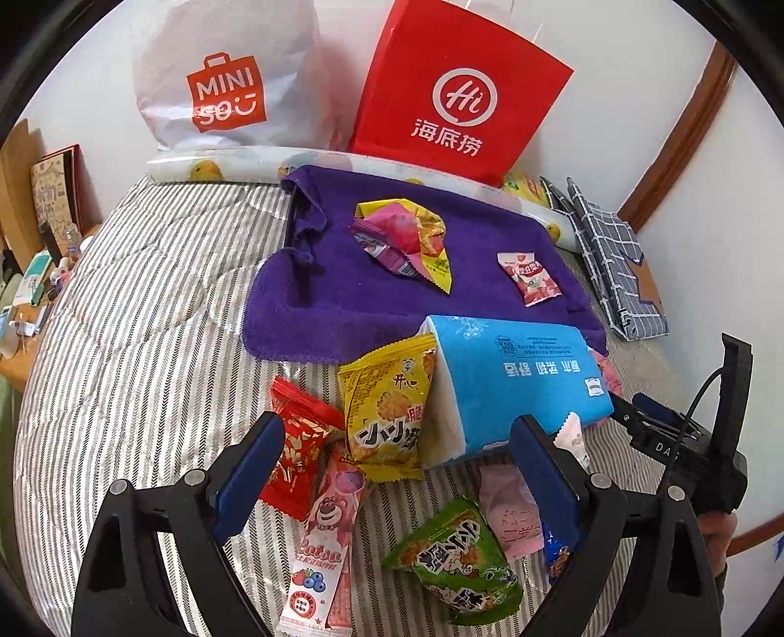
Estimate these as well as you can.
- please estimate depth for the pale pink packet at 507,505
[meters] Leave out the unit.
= 0.166
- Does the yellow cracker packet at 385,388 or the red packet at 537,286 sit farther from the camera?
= red packet
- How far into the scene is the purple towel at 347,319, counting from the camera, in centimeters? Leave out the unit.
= 18.5
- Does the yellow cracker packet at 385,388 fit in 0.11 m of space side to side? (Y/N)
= Y
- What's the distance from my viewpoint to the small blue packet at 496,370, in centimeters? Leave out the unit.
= 17.1
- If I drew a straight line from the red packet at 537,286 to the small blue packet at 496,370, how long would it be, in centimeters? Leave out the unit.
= 18.8
